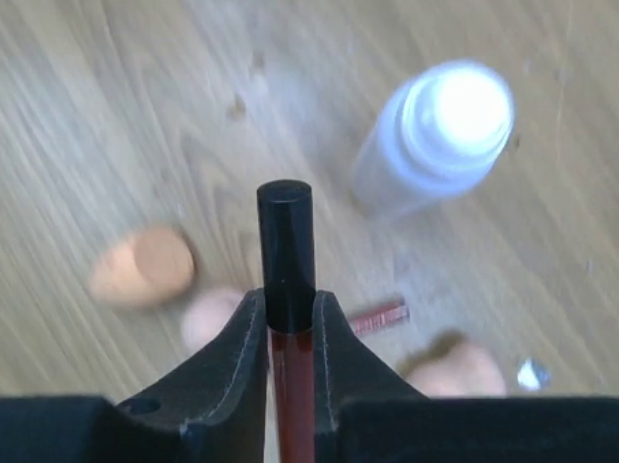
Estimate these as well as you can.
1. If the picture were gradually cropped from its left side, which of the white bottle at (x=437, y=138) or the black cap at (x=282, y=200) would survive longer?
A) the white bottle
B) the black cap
A
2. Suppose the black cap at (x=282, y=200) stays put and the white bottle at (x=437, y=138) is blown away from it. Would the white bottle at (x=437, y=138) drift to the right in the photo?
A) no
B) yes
B
